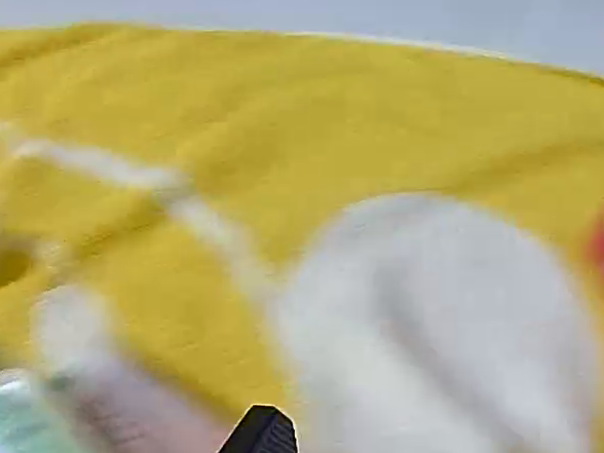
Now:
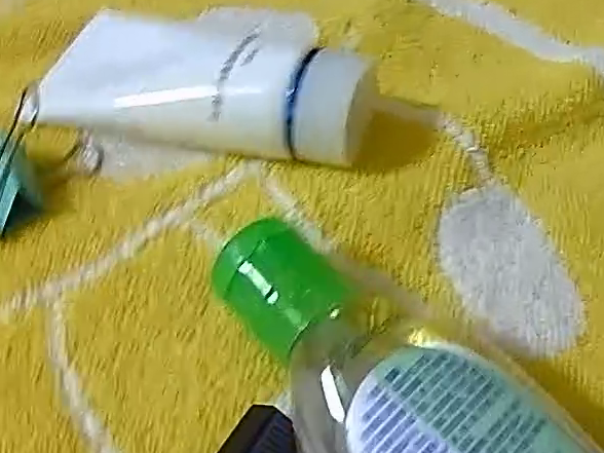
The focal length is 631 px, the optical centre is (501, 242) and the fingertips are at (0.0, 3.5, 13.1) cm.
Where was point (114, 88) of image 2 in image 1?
out of view
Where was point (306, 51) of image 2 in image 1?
out of view
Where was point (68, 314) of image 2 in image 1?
out of view
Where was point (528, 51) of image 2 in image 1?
[116, 182]
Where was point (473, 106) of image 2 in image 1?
[68, 230]
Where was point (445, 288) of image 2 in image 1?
[36, 352]
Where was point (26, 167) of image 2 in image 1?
out of view
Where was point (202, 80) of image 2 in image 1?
out of view
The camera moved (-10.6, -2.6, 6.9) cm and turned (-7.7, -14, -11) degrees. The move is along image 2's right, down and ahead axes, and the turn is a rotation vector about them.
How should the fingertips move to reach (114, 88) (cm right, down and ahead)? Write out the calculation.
Same point in image 1: out of view, so can't triangulate
Depth by eye ~ 14.0 cm
Right of the camera ~ -10.2 cm
Down from the camera ~ -4.1 cm
Offset = (right, down, depth) - fingertips = (-10.2, -4.1, 14.0) - (0.0, 3.5, 13.1) = (-10.2, -7.6, 0.9) cm
Between the fingers? no
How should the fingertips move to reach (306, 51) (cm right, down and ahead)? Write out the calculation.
Same point in image 1: out of view, so can't triangulate
Depth by eye ~ 14.0 cm
Right of the camera ~ -4.6 cm
Down from the camera ~ -4.5 cm
Offset = (right, down, depth) - fingertips = (-4.6, -4.5, 14.0) - (0.0, 3.5, 13.1) = (-4.6, -8.0, 0.9) cm
Between the fingers? no
